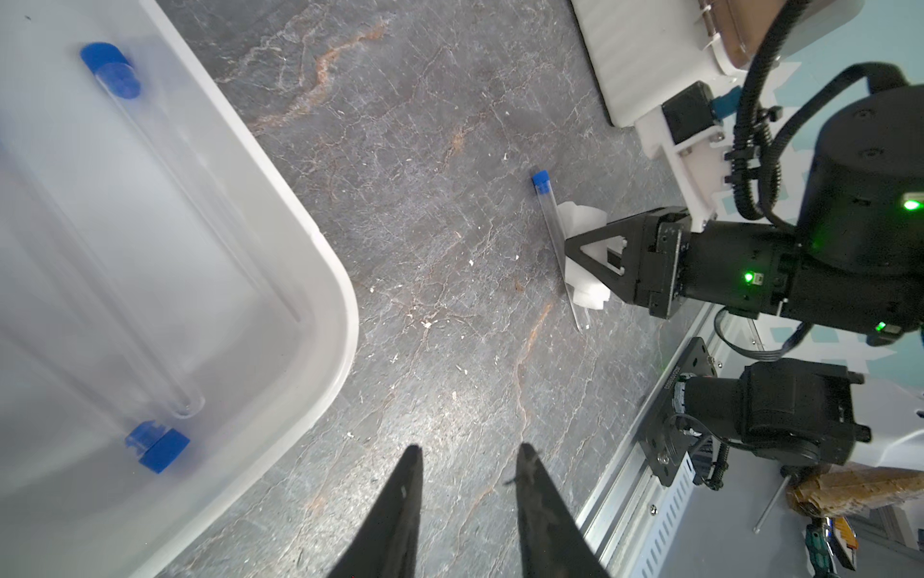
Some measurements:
Q: how far do I still have to push forward to be even with the blue cap at [104, 59]
A: 119 millimeters
Q: Could you tell me the side and height adjustment to line the gripper up with the blue cap at [104, 59]?
A: Left 172 millimeters, then up 107 millimeters
